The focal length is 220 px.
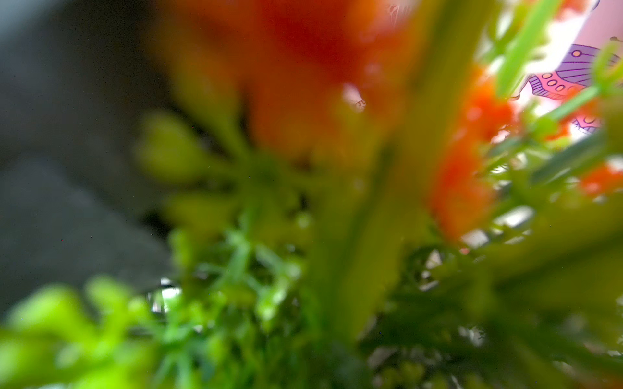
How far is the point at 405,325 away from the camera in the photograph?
2.75 inches

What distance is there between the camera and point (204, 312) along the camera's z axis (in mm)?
48

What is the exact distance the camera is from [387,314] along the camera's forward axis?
69mm

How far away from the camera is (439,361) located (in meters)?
0.068

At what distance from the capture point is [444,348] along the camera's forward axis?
0.211 ft
